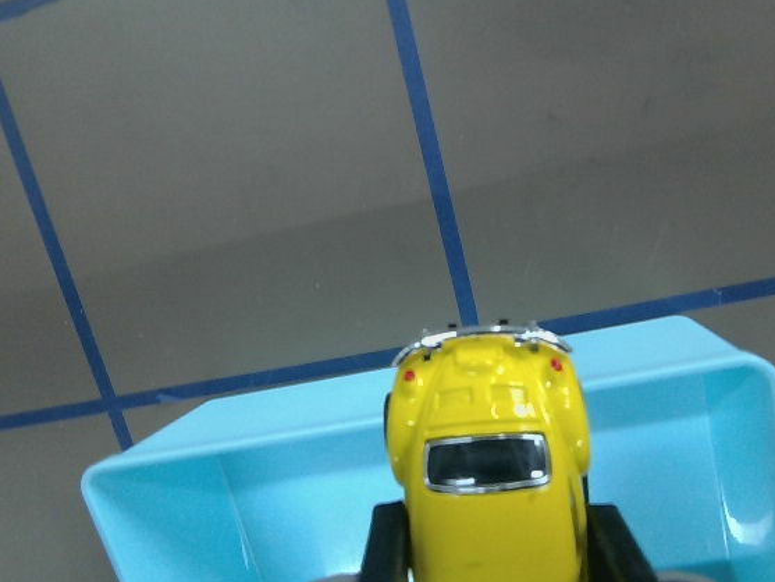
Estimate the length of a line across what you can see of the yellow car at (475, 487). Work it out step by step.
Real size ≈ 4.1 cm
Endpoints: (405, 492), (583, 481)
Apparent size = sqrt((583 - 405)^2 + (492 - 481)^2) = 178 px
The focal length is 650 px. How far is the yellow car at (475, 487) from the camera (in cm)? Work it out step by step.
Distance = focal length * real size / apparent size = 650 * 4.1 / 178 = 15.0 cm
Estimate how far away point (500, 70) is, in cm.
33.5
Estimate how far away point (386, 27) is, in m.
0.34
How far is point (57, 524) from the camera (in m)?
0.45
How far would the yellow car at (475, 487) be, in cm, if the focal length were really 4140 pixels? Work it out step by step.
Distance = focal length * real size / apparent size = 4140 * 4.1 / 178 = 95.4 cm
